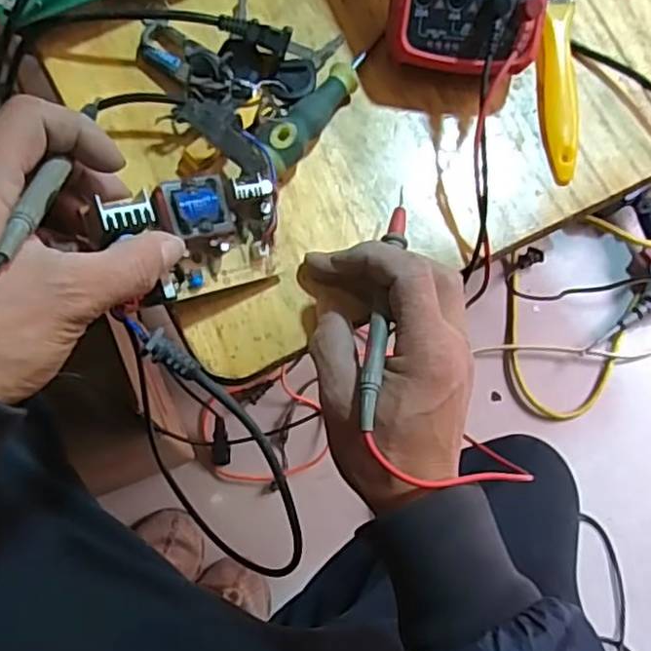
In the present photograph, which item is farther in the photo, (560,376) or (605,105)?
(560,376)

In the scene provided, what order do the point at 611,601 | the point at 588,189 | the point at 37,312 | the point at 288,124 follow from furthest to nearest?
the point at 611,601 → the point at 588,189 → the point at 288,124 → the point at 37,312

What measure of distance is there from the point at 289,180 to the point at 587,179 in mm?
183

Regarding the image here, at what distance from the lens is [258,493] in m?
0.872

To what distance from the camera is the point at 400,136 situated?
1.389ft

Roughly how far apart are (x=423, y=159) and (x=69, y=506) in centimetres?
30.7

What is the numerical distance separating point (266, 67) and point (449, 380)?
0.221 meters

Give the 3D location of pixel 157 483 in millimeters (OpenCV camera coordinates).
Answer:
(-217, 206, 853)

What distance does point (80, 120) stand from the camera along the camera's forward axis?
300 millimetres

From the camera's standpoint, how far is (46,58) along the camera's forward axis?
411mm

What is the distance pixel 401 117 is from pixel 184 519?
59.5cm

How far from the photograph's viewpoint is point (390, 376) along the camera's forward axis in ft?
1.086

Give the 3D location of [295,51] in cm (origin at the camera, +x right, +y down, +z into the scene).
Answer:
(-1.8, -15.9, 41.8)

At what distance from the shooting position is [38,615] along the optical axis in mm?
380

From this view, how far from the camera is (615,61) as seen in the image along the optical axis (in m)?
0.453

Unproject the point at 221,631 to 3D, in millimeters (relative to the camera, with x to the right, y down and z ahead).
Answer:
(-67, 198, 418)

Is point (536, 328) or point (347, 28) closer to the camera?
point (347, 28)

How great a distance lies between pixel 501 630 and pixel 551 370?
701 mm

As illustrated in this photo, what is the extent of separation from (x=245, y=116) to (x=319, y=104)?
4.3 cm

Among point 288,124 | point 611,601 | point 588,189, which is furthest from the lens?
point 611,601

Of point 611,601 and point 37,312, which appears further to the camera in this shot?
point 611,601

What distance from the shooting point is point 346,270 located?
1.172 feet

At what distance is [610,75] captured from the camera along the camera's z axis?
449mm
